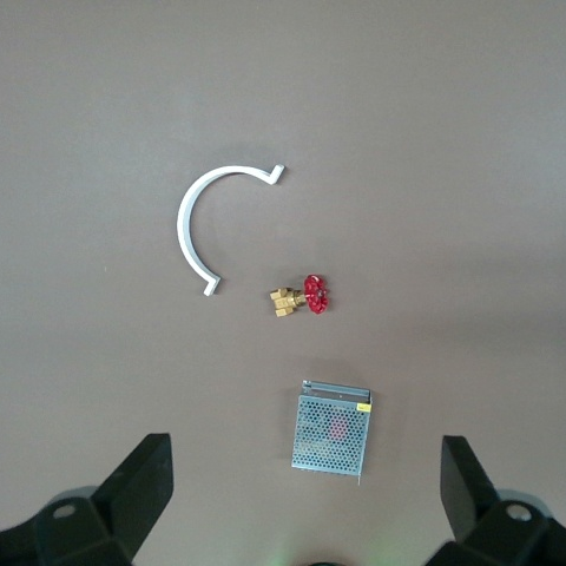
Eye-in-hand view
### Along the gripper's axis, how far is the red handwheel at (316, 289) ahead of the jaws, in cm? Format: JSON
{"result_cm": 43.1}

